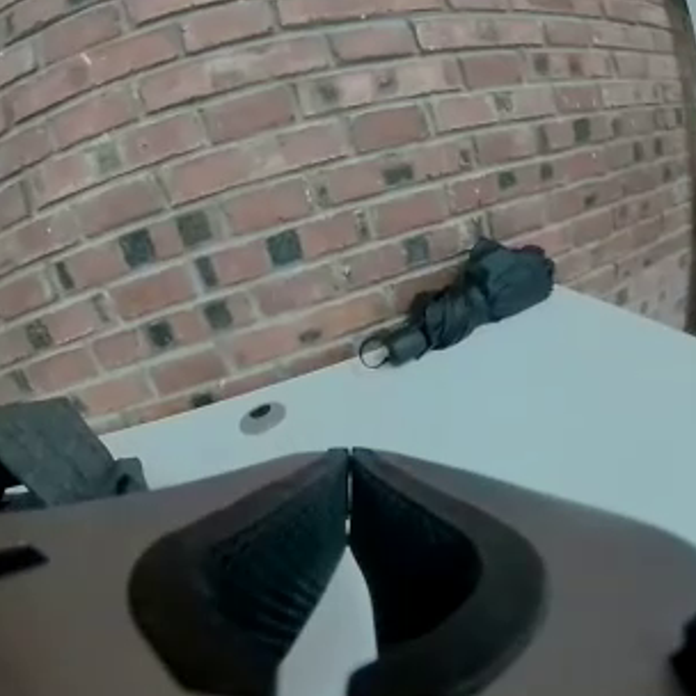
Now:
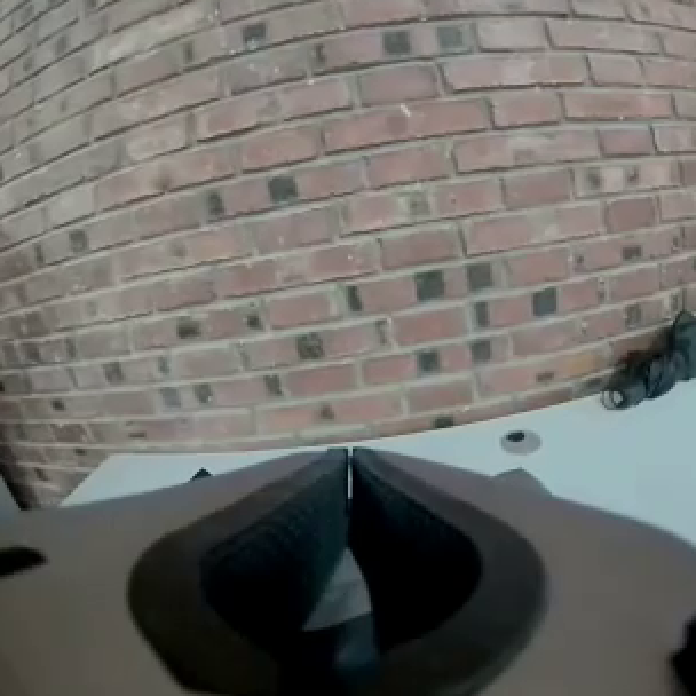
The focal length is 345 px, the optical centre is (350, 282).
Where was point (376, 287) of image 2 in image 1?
[82, 259]
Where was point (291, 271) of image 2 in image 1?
[3, 256]
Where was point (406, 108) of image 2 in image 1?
[87, 56]
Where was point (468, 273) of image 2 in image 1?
[179, 227]
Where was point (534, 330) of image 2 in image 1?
[279, 283]
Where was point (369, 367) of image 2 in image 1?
[100, 349]
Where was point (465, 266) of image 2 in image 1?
[174, 219]
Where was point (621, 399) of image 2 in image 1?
[388, 354]
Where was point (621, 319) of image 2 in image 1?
[399, 256]
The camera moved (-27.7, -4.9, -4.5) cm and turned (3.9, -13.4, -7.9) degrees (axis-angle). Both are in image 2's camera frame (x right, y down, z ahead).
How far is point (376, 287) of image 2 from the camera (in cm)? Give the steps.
In image 1: (82, 259)
Lens distortion: too large to triangulate
Depth by eye ≈ 49.6 cm
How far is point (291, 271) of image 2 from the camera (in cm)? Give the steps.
In image 1: (3, 256)
Lens distortion: too large to triangulate
Depth by eye ≈ 49.3 cm
